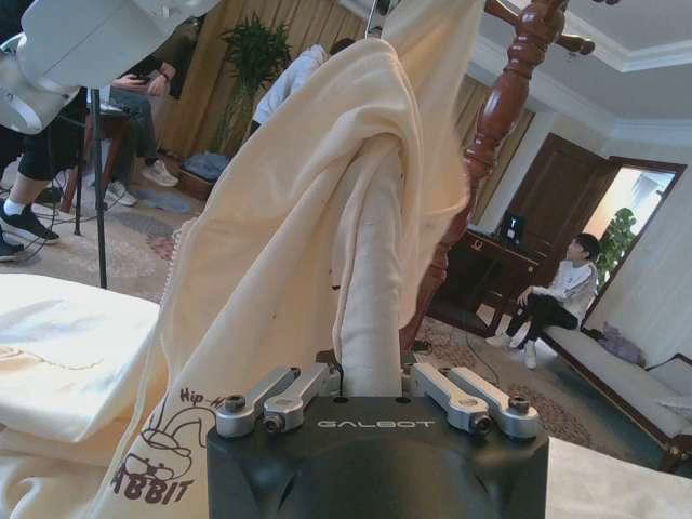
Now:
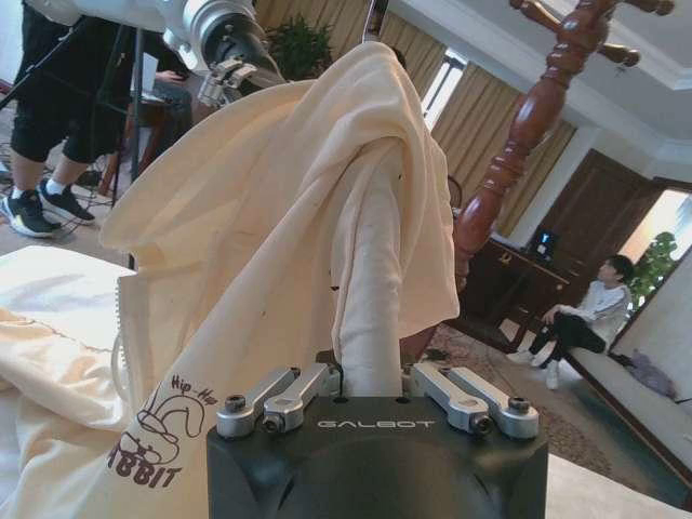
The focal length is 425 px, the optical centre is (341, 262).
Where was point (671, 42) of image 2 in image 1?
[616, 27]
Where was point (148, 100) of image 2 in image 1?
[106, 110]
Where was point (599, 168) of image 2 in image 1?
[558, 150]
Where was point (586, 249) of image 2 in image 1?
[552, 230]
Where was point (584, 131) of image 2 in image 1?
[542, 116]
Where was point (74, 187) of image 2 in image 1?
[34, 206]
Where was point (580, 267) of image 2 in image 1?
[548, 248]
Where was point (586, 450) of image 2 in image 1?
[567, 424]
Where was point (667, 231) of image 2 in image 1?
[625, 207]
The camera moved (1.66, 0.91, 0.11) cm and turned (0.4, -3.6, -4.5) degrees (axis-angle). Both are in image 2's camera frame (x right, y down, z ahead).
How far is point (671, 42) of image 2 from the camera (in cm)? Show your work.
In image 1: (616, 27)
Lens distortion: small
Corrected for the turn = (616, 27) rotated by (-0.4, 3.6, 4.5) degrees = (673, 44)
Parallax in x = 673 - 671 = 2 px, too small to triangulate
Estimated depth ≈ 300.1 cm
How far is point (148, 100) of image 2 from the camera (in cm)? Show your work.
In image 1: (106, 110)
Lens distortion: small
Corrected for the turn = (106, 110) rotated by (-0.4, 3.6, 4.5) degrees = (152, 102)
Parallax in x = 152 - 148 = 4 px, too small to triangulate
Estimated depth ≈ 242.4 cm
